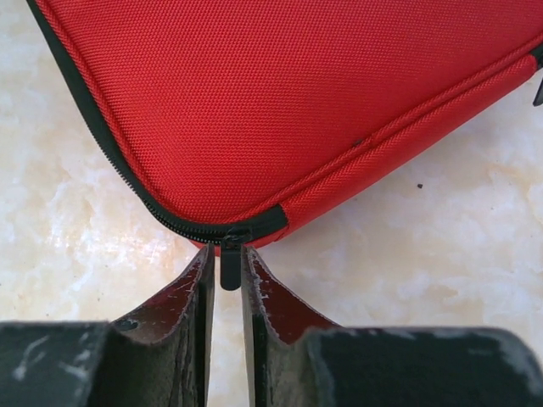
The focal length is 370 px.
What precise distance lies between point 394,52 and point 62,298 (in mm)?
250

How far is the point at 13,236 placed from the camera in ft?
0.790

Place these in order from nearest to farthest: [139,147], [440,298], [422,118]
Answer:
1. [139,147]
2. [422,118]
3. [440,298]

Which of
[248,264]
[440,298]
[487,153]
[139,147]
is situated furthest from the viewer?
[487,153]

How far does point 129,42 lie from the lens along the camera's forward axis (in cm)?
16.7

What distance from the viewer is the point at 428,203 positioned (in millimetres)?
276

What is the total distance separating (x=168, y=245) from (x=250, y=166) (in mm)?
113

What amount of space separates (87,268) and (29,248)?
0.045 m

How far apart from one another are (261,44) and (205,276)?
0.379 ft

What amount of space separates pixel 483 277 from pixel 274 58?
213 millimetres

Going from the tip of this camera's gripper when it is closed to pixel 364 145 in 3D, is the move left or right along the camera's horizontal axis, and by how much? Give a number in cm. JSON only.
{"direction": "right", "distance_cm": 6.3}

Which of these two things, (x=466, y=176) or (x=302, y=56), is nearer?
(x=302, y=56)

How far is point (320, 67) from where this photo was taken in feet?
0.574

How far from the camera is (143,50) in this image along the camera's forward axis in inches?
6.56

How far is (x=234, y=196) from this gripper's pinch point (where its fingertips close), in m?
0.033

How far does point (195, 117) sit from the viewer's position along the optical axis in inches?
6.56

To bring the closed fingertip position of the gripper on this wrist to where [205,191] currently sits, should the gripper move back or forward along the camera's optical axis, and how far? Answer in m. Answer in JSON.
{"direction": "forward", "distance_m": 0.019}

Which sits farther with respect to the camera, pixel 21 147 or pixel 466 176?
pixel 466 176

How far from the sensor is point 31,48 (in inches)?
10.57

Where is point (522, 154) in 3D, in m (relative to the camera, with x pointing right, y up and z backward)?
(0.187, 0.037, -0.291)

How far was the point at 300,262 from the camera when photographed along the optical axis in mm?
258

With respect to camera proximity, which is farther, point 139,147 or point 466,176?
point 466,176

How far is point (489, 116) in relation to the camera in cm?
29.4

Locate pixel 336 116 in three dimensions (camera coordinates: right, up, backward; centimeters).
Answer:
(3.0, 4.1, -17.9)

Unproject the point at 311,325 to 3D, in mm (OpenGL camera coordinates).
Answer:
(8, -25, -77)

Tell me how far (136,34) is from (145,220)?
128 millimetres

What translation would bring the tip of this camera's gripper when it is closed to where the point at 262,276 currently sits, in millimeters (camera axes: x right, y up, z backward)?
(15, 0, 38)
